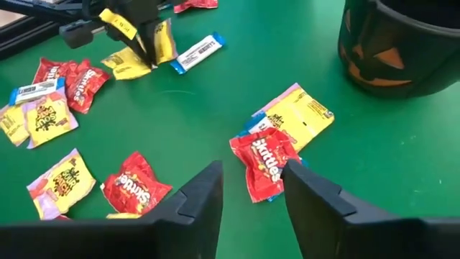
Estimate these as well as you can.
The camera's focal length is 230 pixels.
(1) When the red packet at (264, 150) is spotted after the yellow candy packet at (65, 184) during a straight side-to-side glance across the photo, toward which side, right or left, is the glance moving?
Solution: right
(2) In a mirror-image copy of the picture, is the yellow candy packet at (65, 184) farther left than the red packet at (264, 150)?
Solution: no
